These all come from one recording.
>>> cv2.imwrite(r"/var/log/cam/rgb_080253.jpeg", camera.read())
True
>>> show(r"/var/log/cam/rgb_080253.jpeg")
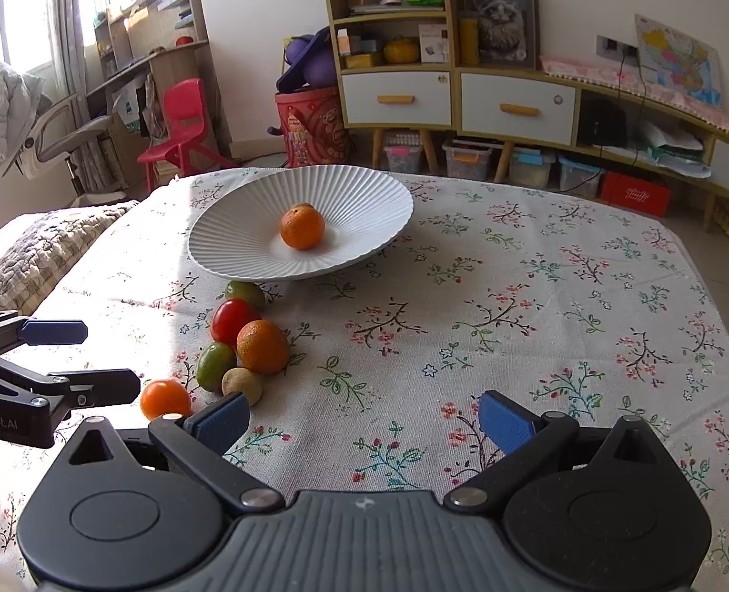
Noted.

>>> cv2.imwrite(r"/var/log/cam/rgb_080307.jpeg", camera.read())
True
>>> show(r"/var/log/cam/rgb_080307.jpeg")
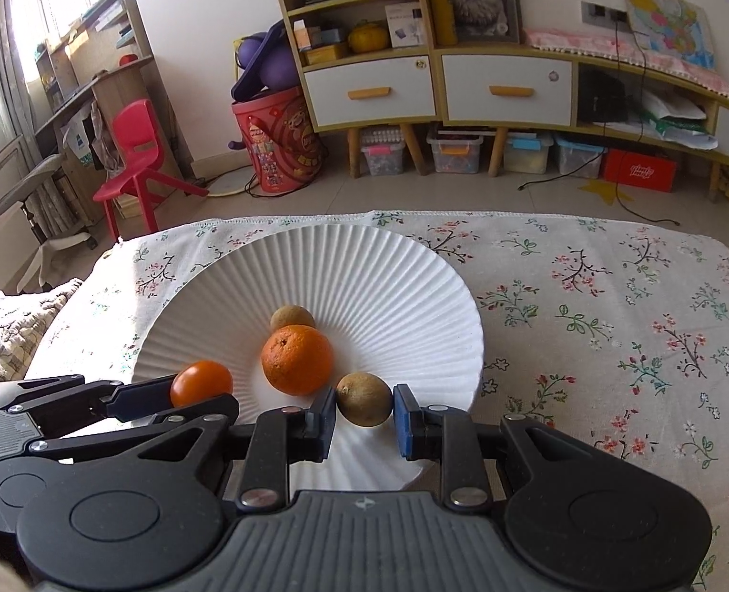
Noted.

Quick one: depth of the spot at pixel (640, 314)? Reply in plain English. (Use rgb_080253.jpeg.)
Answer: Maybe 9 inches.
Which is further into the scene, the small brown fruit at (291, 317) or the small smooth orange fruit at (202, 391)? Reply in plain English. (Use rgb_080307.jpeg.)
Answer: The small brown fruit sits farther back.
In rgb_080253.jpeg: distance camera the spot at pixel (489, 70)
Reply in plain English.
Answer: The spot at pixel (489, 70) sits about 34 inches away.
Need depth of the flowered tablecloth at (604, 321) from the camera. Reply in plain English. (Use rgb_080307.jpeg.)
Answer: 8 inches.
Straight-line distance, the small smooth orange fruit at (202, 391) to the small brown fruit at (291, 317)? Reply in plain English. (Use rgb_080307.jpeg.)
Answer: roughly 3 inches
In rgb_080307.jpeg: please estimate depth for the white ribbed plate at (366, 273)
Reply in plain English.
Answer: Roughly 10 inches from the viewpoint.
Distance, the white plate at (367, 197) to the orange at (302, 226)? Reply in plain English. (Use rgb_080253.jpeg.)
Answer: About 3 inches.
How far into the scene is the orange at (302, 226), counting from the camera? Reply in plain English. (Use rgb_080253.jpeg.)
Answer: Its depth is about 12 inches.
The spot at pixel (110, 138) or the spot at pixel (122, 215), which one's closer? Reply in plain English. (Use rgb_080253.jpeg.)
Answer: It looks like the spot at pixel (122, 215) is nearer.
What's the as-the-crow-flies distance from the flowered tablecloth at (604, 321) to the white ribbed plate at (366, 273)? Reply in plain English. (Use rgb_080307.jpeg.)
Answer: I'd say 7 inches.
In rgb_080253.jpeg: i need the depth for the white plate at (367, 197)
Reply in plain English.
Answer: 14 inches or so.
